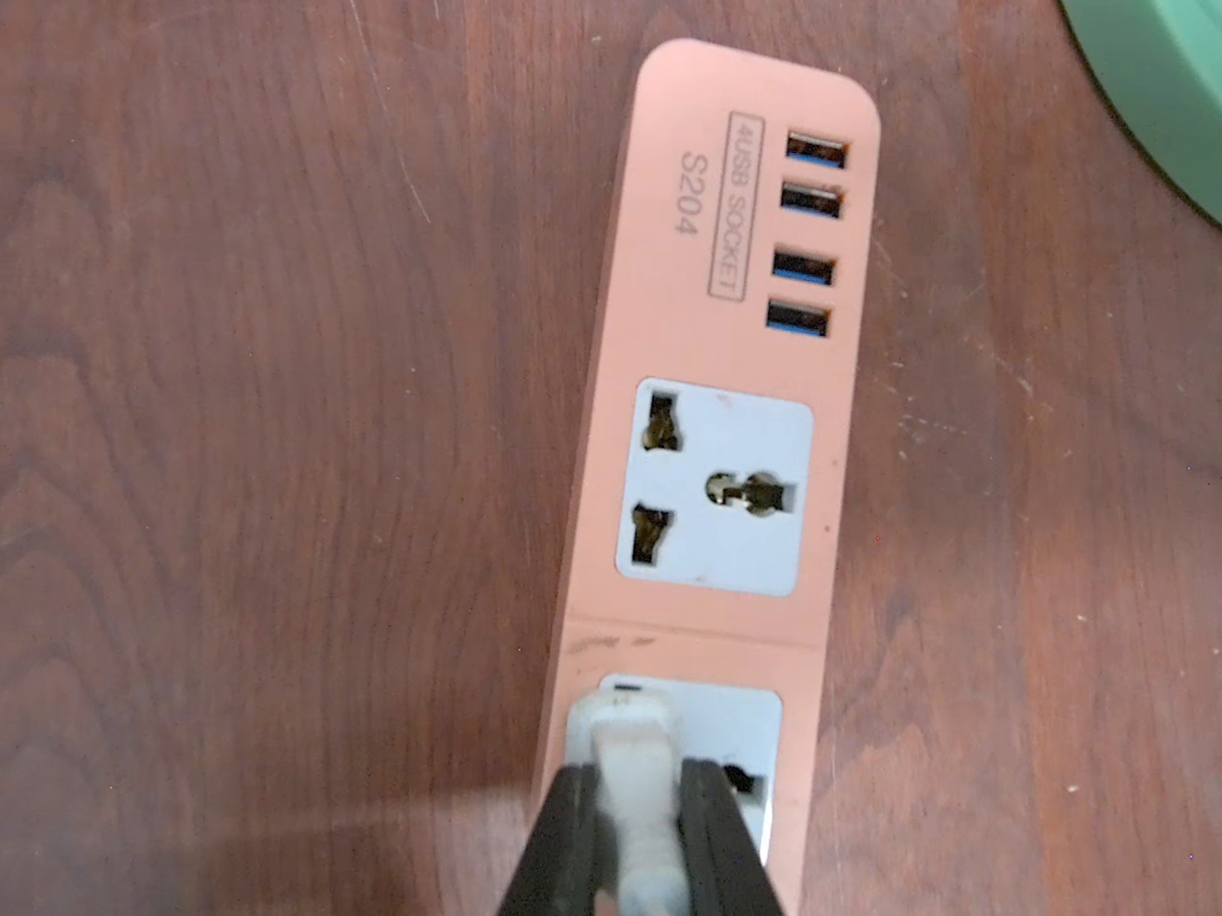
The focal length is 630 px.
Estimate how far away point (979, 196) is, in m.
0.166
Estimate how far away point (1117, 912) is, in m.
0.157
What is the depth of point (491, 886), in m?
0.136
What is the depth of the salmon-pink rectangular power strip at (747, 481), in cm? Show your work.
Physical span ~ 4.7 cm
Opposite edges: (580, 461), (841, 493)
Span in pixels = sqrt((841 - 580)**2 + (493 - 461)**2) = 263 px
Distance = focal length * physical span / span in pixels = 630 * 4.7 / 263 = 11.3 cm
